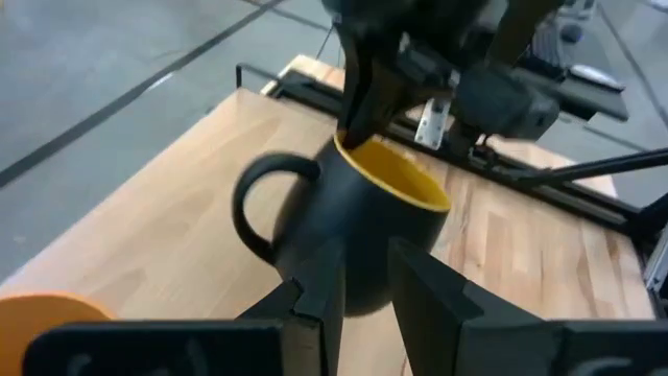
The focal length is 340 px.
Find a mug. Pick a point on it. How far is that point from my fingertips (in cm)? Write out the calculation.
Where the fingertips would meet: at (368, 250), depth ≈ 11.0 cm
Mug: at (362, 200), depth ≈ 18.3 cm
Ahead = object depth - fingertip depth = 18.3 - 11.0 = 7.3 cm
Right of the fingertips ≈ 0.4 cm
Down from the fingertips ≈ -1.4 cm
Straight-line distance = √(ahead² + right² + down²) = √(7.3² + 0.4² + (-1.4)²) = 7.4 cm
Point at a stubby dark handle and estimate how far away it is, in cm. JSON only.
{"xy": [275, 162], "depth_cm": 19.3}
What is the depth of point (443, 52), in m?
0.18
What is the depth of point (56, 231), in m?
1.21
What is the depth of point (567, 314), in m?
0.49
